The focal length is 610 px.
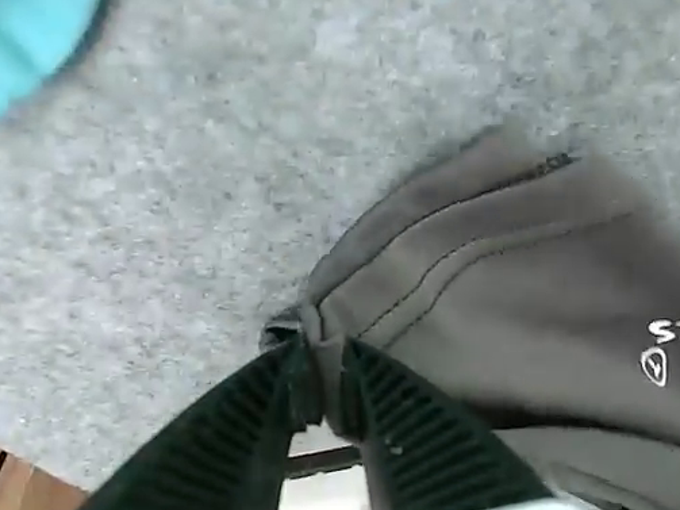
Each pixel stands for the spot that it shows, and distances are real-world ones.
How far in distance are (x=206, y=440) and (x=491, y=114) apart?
0.100m

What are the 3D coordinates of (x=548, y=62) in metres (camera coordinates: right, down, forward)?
(0.048, -0.044, 0.140)

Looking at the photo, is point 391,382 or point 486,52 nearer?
point 391,382

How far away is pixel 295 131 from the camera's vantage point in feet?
0.491

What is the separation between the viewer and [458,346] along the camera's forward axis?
0.175 metres

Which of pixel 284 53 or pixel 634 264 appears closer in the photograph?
pixel 284 53

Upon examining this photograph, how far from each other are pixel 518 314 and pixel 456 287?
2.1cm

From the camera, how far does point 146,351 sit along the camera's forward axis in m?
0.200

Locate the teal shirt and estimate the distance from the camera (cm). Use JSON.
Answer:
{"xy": [16, 0], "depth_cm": 11.4}

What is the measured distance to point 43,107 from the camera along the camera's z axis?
143 mm

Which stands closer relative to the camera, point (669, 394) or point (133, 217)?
point (133, 217)

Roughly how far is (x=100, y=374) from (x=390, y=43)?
14.2cm

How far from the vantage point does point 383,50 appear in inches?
5.37

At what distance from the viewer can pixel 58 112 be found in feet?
0.472

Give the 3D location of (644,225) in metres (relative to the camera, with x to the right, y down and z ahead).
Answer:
(0.082, -0.008, 0.165)

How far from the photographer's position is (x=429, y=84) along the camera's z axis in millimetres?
142

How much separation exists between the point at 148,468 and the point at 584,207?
0.391ft

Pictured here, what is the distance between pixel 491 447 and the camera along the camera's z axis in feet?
0.302
